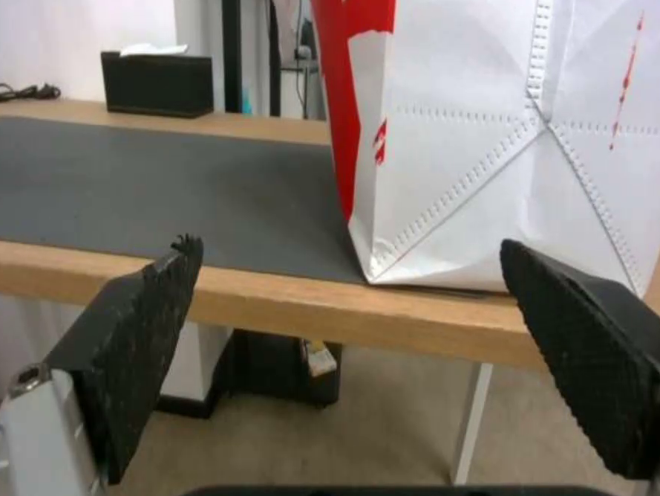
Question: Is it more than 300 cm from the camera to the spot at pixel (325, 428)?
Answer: Nope

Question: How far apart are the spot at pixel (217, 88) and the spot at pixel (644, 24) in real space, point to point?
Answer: About 109.4 cm

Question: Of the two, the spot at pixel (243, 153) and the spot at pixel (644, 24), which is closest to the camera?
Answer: The spot at pixel (644, 24)

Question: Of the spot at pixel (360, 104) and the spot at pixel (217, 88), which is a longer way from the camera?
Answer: The spot at pixel (217, 88)

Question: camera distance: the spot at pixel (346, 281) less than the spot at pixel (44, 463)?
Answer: Nope

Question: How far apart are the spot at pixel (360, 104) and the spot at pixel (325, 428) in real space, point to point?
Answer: About 108.5 cm

